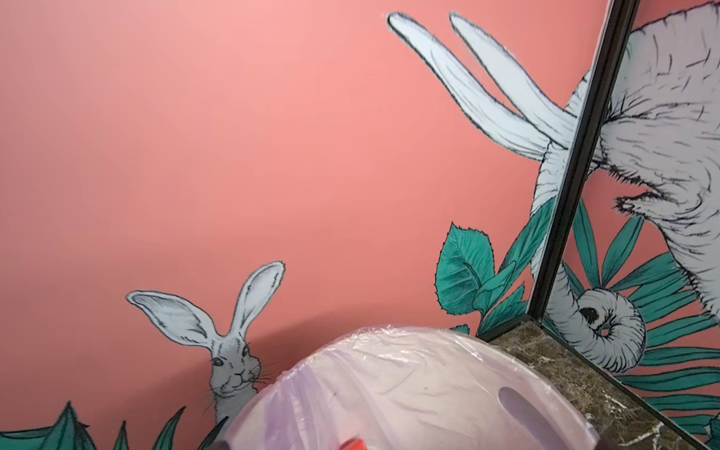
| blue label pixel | not in view |
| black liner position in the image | black liner not visible |
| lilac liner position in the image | (461, 387) |
